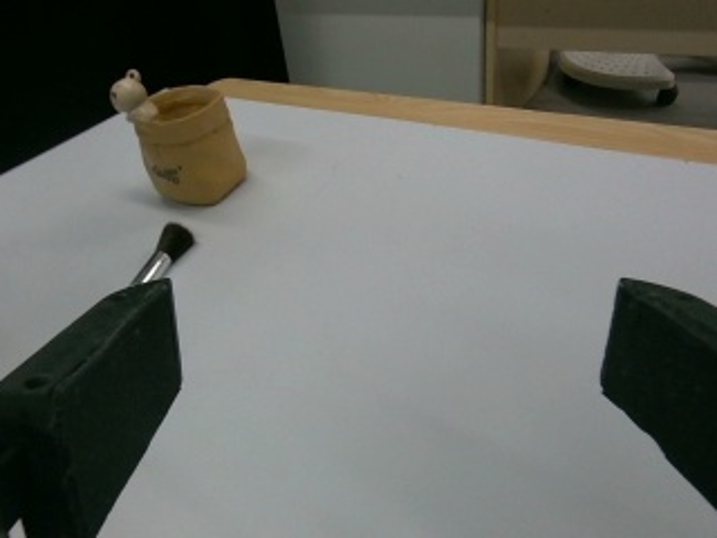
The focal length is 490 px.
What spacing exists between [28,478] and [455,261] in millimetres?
273

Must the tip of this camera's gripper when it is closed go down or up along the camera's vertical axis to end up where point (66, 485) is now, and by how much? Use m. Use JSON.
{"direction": "down", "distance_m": 0.021}

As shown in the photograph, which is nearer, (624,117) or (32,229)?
(32,229)

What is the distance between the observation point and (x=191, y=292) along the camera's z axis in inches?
12.73

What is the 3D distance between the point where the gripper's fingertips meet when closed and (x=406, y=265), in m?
0.202

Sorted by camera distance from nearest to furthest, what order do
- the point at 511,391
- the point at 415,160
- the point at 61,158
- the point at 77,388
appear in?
the point at 77,388, the point at 511,391, the point at 415,160, the point at 61,158

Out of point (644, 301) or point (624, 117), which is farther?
point (624, 117)

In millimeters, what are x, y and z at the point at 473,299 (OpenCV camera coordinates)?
(66, 17, 283)

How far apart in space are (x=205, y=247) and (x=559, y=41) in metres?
1.308

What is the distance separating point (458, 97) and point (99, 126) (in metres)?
1.199

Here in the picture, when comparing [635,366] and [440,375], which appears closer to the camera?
[635,366]

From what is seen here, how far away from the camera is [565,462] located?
0.206m

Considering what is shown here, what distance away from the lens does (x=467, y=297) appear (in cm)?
28.6

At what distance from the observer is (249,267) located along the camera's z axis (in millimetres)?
335

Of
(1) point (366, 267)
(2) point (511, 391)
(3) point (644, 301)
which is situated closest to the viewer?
(3) point (644, 301)

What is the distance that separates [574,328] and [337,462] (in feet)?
0.460

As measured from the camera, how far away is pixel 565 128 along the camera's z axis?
45.6 cm

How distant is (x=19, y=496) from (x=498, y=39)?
1.571 meters

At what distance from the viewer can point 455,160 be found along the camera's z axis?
0.403m

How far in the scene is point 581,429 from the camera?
215 mm

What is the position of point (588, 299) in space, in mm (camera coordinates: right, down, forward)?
(126, 17, 271)

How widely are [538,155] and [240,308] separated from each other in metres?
0.260

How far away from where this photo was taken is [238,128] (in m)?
0.517

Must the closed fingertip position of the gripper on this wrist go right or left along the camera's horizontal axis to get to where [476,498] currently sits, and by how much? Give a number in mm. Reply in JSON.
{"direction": "right", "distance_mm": 42}

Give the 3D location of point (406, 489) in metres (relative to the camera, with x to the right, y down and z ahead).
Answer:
(0.020, 0.093, 0.206)

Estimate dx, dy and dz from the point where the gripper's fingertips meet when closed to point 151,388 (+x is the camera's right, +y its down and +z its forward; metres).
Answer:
(-0.041, 0.014, -0.032)

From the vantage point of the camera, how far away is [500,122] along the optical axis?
1.583 ft
